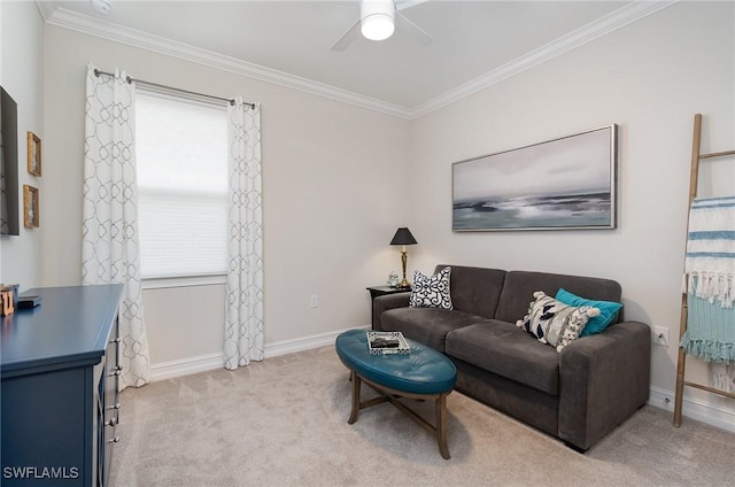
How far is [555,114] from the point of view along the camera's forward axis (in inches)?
111

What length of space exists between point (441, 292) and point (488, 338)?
96 centimetres

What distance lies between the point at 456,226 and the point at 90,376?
333 centimetres

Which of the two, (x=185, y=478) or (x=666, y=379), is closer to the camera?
(x=185, y=478)

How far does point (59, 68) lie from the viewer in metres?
2.39

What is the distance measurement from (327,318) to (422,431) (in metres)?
1.84

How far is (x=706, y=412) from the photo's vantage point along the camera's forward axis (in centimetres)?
207

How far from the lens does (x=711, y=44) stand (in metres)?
2.06

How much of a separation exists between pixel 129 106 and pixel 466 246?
128 inches

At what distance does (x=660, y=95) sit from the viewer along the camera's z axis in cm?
225

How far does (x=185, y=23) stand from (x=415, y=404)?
322 cm

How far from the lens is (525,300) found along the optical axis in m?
2.71

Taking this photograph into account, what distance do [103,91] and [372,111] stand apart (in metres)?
2.54

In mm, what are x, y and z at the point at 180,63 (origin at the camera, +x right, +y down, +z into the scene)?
(-1570, -1512, 2836)

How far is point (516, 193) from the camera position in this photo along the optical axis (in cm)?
309

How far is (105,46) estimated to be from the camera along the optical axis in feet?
8.34

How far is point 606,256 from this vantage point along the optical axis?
253cm

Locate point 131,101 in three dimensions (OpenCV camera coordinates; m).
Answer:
(-1.80, -1.08, 2.57)

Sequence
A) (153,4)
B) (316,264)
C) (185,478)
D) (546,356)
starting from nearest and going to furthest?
(185,478) → (546,356) → (153,4) → (316,264)

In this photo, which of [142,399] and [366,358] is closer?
[366,358]

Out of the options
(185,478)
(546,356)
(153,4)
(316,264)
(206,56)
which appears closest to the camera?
(185,478)

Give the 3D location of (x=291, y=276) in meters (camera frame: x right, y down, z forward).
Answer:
(-0.77, 0.33, 3.42)

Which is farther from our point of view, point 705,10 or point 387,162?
point 387,162
